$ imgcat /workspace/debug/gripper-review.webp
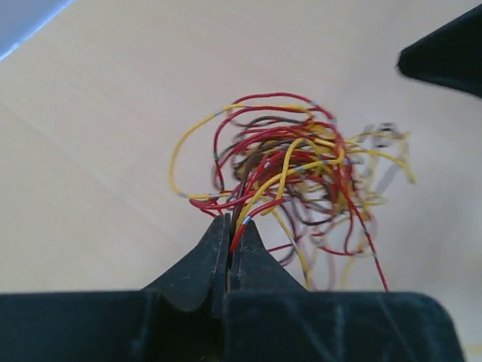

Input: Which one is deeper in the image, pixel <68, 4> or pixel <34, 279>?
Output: Pixel <68, 4>.
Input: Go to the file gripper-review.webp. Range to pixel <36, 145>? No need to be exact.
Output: Roughly 39 cm from the viewpoint.
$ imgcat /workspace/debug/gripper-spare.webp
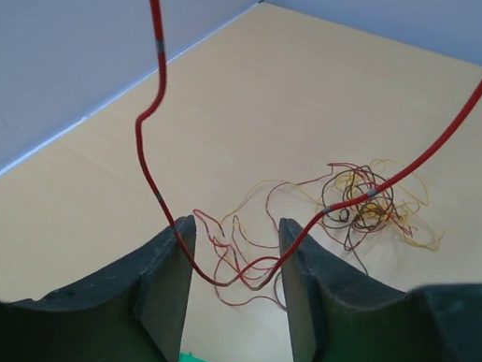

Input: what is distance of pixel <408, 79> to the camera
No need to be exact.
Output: Close to 67 cm.
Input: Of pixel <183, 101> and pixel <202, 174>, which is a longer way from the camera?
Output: Pixel <183, 101>, by depth.
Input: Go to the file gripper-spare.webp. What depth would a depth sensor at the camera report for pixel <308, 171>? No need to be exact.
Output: 52 cm, roughly.
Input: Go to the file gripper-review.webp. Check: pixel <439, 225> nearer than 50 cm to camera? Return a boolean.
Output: True
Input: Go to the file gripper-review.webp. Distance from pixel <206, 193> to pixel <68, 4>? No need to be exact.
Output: Estimated: 34 cm.
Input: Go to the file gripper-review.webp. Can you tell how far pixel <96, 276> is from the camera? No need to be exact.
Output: About 33 cm.
